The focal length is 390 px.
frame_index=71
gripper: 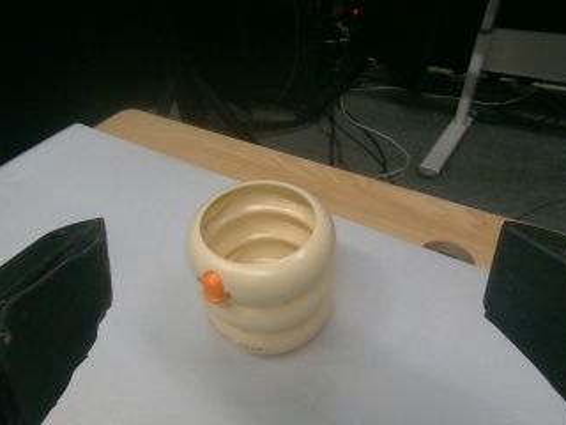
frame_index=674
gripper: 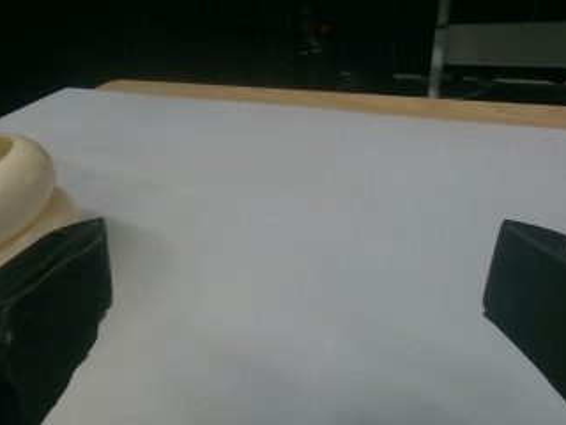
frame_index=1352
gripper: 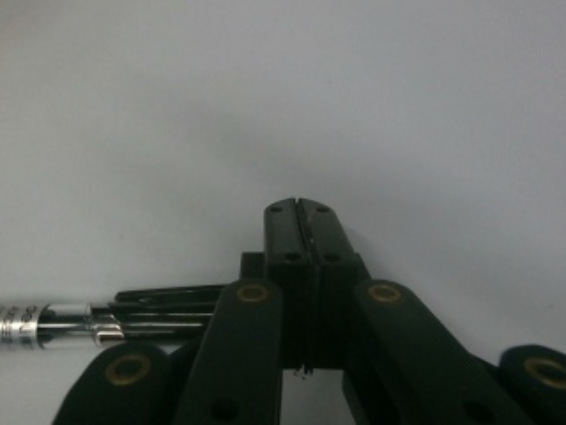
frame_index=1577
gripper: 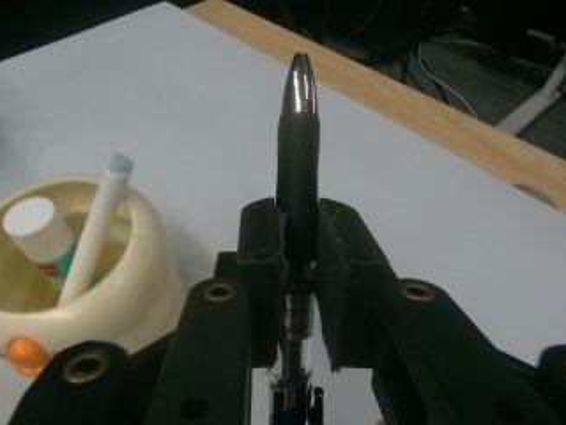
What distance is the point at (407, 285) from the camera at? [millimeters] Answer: 74
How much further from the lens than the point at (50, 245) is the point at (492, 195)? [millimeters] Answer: 158
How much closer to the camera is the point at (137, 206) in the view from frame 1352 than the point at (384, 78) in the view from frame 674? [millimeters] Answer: 1623
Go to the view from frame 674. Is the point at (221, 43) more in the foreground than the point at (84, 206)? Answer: No.
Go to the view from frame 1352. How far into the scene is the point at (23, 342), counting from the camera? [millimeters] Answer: 99
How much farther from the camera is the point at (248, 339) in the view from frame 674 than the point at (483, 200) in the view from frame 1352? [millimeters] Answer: 77
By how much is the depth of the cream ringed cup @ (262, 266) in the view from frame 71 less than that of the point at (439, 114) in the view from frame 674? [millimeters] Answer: 198
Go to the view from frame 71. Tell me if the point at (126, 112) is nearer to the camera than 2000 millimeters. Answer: Yes.
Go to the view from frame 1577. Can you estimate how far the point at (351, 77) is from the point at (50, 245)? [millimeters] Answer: 408
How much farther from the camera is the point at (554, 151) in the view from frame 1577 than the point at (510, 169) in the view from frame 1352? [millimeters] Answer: 1218
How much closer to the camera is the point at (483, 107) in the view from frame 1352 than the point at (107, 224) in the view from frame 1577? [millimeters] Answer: 47
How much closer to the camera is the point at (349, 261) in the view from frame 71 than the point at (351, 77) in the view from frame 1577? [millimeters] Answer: 135
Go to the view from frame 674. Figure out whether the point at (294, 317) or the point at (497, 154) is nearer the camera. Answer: point at (294, 317)
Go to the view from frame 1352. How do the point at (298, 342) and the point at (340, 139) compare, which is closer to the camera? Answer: point at (298, 342)
